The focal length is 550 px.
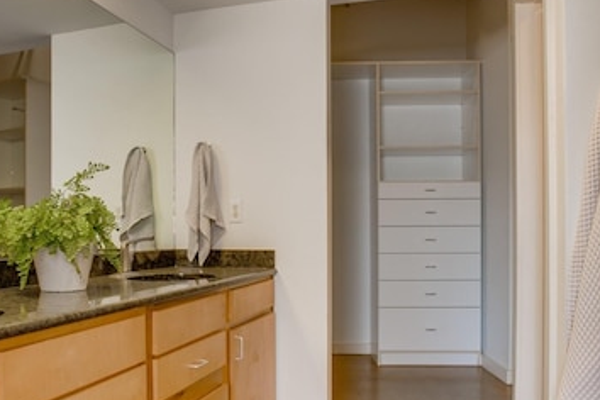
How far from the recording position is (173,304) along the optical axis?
1.74 metres

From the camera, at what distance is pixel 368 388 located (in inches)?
137

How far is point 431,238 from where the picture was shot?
415 centimetres

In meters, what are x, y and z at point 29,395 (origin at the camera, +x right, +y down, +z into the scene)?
(-0.57, 0.41, 1.09)

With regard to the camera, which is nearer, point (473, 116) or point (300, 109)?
point (300, 109)

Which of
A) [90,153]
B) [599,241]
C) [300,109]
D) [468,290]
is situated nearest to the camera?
[599,241]

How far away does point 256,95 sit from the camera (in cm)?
284

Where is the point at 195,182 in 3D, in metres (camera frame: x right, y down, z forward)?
(-0.53, -0.09, 2.72)

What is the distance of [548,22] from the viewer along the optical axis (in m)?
1.81

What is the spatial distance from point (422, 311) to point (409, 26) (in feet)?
7.63

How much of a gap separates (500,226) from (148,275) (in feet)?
8.36

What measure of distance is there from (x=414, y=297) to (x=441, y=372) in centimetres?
55

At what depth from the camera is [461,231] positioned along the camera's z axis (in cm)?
416

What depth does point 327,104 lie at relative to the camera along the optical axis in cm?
281

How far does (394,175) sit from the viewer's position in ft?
14.9

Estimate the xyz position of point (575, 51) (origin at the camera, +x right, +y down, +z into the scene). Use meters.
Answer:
(0.77, -0.41, 1.66)

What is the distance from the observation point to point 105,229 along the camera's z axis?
1.76 metres

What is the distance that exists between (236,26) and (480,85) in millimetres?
2139

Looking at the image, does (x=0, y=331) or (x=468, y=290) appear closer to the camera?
(x=0, y=331)

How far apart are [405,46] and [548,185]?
312 cm

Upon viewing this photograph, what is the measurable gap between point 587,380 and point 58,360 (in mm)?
1332

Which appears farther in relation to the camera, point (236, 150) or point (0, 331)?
point (236, 150)

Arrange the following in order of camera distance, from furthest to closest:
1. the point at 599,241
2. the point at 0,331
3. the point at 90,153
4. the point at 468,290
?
the point at 468,290 > the point at 90,153 > the point at 599,241 > the point at 0,331
